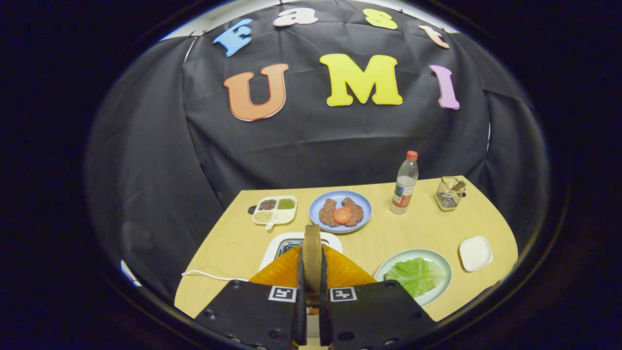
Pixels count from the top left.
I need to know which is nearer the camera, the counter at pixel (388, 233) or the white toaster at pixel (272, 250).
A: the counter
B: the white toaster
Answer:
B
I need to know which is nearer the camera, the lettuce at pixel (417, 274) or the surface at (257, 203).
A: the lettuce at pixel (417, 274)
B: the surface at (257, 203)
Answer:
A
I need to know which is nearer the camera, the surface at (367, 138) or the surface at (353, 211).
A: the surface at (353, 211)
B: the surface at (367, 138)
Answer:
A
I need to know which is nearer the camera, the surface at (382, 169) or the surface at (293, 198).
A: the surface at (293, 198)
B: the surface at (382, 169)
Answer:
A
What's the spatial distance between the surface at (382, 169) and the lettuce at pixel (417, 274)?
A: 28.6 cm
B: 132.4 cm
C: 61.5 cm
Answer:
C
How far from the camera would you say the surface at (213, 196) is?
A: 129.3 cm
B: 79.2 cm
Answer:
B
